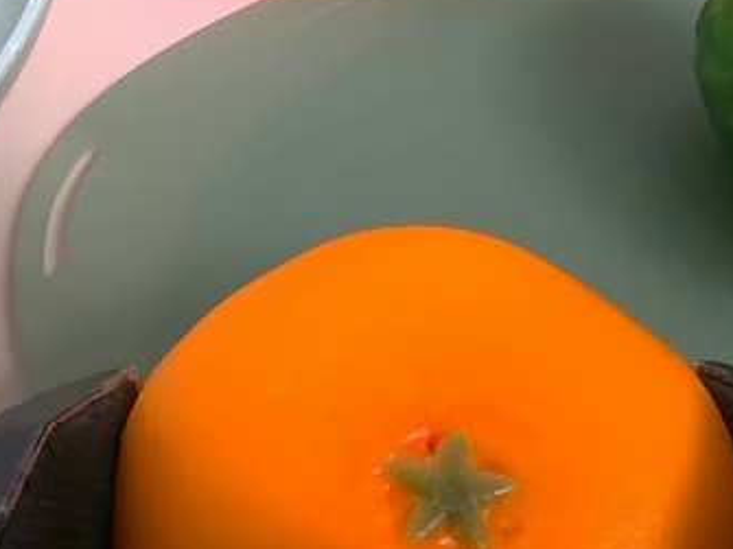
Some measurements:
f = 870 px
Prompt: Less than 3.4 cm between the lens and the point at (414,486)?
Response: No

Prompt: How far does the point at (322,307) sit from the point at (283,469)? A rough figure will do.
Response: The straight-line distance between the point at (283,469) and the point at (322,307) is 2 cm.

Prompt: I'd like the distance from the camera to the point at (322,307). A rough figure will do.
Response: From the lens, the point at (322,307) is about 9 cm away.

